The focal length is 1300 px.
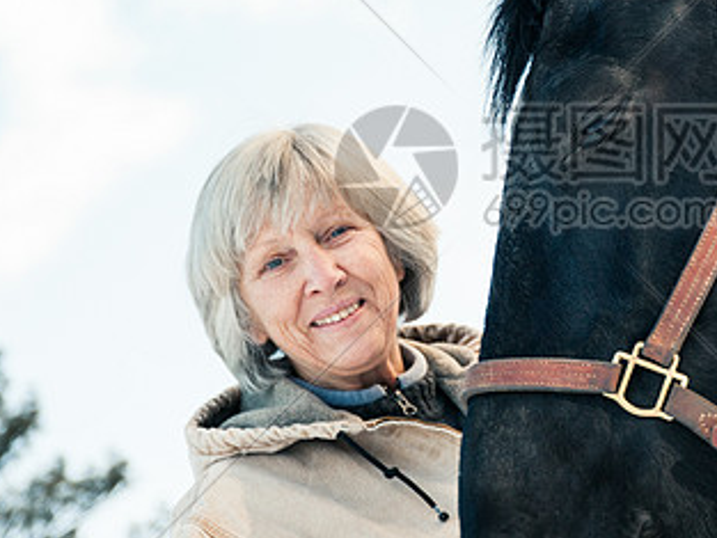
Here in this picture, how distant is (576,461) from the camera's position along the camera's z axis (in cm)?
185

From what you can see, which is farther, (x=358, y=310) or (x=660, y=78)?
(x=358, y=310)

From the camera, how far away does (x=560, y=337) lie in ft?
6.19

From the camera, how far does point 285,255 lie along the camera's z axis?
249cm

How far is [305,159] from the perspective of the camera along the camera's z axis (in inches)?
98.8

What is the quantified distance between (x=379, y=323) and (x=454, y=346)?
238 mm

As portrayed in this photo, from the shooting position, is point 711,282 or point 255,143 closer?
point 711,282

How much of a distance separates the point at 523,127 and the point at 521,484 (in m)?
0.53

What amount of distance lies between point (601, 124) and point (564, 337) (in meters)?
0.32

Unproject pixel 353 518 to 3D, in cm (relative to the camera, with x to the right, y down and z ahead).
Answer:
(0, 41, 219)

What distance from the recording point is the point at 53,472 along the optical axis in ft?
48.8

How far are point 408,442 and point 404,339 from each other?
41cm

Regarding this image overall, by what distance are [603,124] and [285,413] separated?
0.80 metres

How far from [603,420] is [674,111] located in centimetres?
46

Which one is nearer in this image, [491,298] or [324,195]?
[491,298]

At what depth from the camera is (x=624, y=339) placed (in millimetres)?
1863

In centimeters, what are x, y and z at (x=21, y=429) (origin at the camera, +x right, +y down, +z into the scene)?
(-369, 175, 1526)

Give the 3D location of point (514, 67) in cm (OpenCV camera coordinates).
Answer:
(26, -34, 214)

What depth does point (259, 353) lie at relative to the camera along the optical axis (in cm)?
256

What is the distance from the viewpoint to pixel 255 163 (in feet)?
8.22

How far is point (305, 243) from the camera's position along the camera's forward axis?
2459 mm
